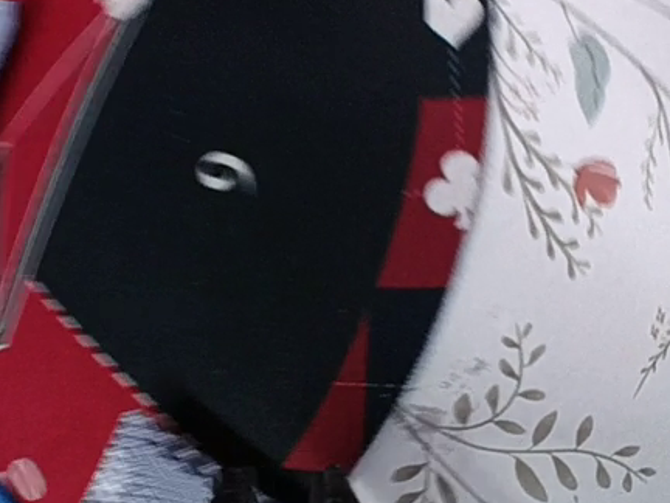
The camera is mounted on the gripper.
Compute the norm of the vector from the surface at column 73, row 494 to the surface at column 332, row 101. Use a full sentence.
The surface at column 332, row 101 lies at a distance from the surface at column 73, row 494 of about 12.7 cm.
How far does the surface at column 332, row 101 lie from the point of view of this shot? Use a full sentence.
The camera's distance to the surface at column 332, row 101 comes out to 12.0 cm.
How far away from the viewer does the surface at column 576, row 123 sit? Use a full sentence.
From the viewpoint of this photo, the surface at column 576, row 123 is 11.1 cm away.
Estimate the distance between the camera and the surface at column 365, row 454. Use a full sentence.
The depth of the surface at column 365, row 454 is 11.5 cm.
